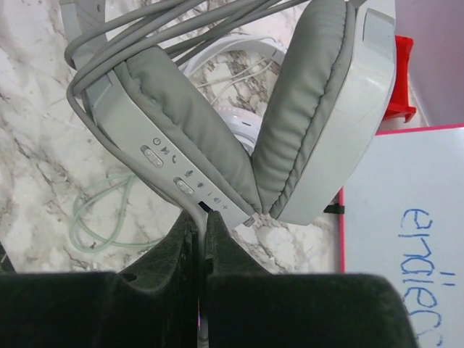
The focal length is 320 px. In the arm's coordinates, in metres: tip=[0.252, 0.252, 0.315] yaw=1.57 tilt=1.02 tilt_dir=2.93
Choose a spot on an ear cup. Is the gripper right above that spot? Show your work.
Ear cup: pixel (161, 90)
Where the gripper would land: (144, 213)
Gap right in the picture: about -0.021 m, after correcting for the viewing angle (in raw pixels, the point is right of the landing spot)
Gap up in the picture: about 0.059 m
Picture right, in the arm's axes = (cos(yaw), sin(yaw)) = (cos(1.57), sin(1.57)) = (0.001, 1.000)
Picture up, in the arm's axes = (-sin(yaw), cos(yaw)) = (-1.000, 0.001)
Move = gap right * picture right + gap up * picture up = -0.021 * (0.001, 1.000) + 0.059 * (-1.000, 0.001) = (-0.059, -0.021) m
New position = tip + move = (0.252, 0.252) + (-0.059, -0.021) = (0.193, 0.231) m
Distance to move = sqrt((-0.059)^2 + (-0.021)^2) = 0.063 m
Lined up (within 0.02 m)? 0.063 >= 0.02, so no
